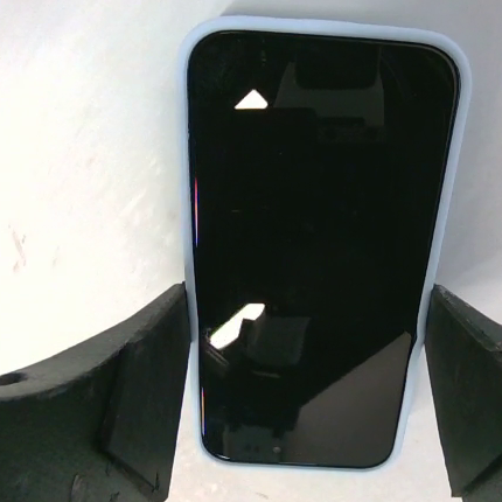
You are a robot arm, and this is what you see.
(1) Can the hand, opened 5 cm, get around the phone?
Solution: no
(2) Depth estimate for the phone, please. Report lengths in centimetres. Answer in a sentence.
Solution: The phone sits about 12.1 cm away.
